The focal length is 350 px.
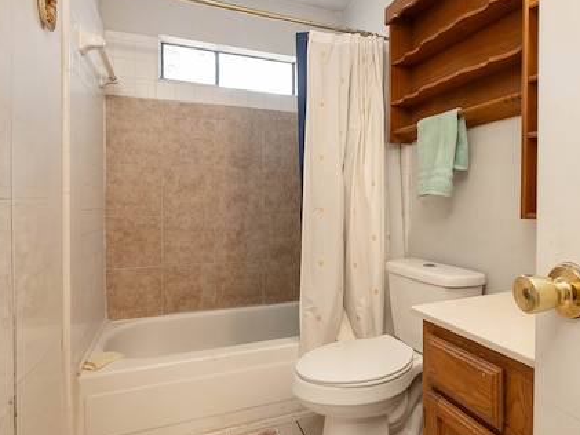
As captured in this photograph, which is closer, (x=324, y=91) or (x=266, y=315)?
(x=324, y=91)

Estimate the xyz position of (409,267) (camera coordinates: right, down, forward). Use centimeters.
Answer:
(52, 21, 144)

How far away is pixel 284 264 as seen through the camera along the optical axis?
99.8 inches

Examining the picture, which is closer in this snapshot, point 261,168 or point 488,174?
point 488,174

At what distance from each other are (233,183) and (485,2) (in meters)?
1.71

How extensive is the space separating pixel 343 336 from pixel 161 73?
1.94 metres

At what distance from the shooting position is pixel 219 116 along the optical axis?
7.79 feet

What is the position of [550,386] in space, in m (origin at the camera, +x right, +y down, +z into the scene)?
(0.32, 0.21, 0.39)

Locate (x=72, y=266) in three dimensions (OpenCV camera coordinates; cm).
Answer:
(-81, 18, 146)

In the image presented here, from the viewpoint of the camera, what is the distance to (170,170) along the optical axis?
7.55 ft

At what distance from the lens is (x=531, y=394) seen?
643 mm

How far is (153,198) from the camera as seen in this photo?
2283 millimetres

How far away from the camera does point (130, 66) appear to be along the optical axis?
2.22 m

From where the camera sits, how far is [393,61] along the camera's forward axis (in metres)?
1.75

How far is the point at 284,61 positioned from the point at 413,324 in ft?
6.59

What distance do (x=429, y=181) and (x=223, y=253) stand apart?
1475 millimetres

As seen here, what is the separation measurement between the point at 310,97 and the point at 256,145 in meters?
0.77

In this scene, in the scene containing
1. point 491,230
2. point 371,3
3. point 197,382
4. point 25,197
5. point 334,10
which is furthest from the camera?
point 334,10

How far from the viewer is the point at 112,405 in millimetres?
1556

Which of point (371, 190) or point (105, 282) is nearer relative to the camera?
point (371, 190)

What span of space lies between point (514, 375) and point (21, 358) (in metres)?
1.19

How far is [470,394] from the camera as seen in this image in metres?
0.78

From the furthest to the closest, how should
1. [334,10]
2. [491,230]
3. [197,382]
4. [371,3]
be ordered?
1. [334,10]
2. [371,3]
3. [197,382]
4. [491,230]
